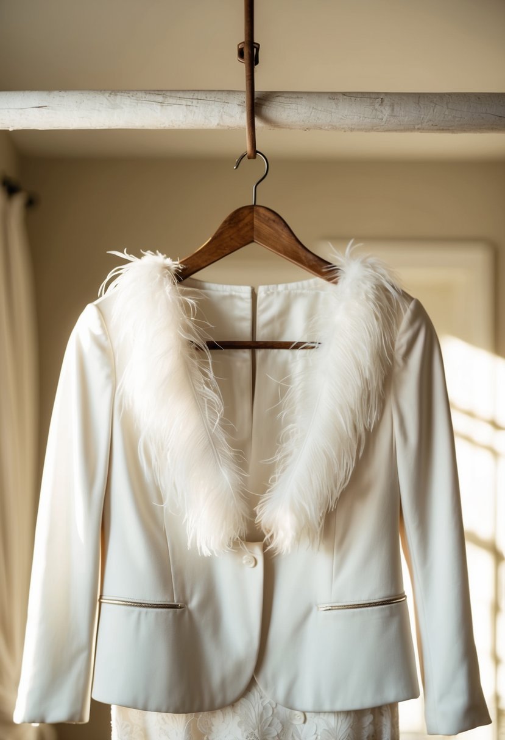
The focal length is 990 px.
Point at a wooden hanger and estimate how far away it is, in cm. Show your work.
Pixel: (263, 236)
Endpoints: (240, 154), (270, 349)
Size in the image = √((270 − 240)² + (349 − 154)²) = 197 px
Actual size ≈ 26.0 cm
Distance = focal length × actual size / size in the image = 990 × 26.0 / 197 = 130.7 cm
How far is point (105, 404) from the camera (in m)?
1.295
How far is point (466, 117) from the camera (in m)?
1.327
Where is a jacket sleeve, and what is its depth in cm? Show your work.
Pixel: (433, 529)
Endpoints: (412, 301), (454, 733)
Size in the image = √((454 − 412)² + (733 − 301)²) = 434 px
Actual size ≈ 57.6 cm
Distance = focal length × actual size / size in the image = 990 × 57.6 / 434 = 131.4 cm
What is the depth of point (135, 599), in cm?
126.4
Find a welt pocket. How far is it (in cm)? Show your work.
Pixel: (362, 603)
Endpoints: (318, 608), (406, 598)
Size in the image = √((406 − 318)² + (608 − 598)²) = 89 px
Actual size ≈ 11.5 cm
Distance = focal length × actual size / size in the image = 990 × 11.5 / 89 = 127.9 cm
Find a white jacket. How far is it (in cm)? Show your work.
Pixel: (228, 466)
Endpoints: (206, 710), (335, 255)
Size in the image = √((335 − 206)² + (710 − 255)²) = 473 px
Actual size ≈ 61.7 cm
Distance = focal length × actual size / size in the image = 990 × 61.7 / 473 = 129.1 cm
